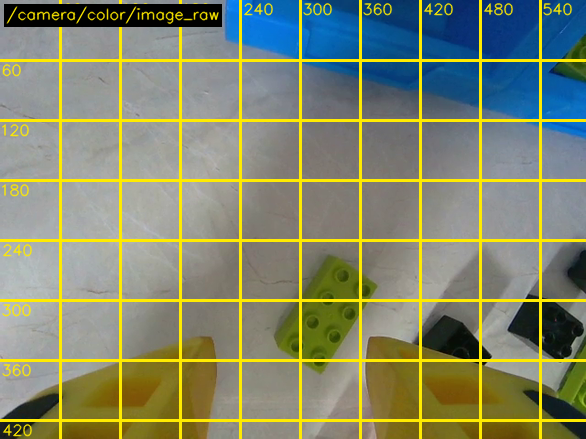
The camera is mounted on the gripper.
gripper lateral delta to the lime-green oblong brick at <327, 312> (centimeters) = right 2.3
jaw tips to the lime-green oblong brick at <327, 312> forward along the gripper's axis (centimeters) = 9.8
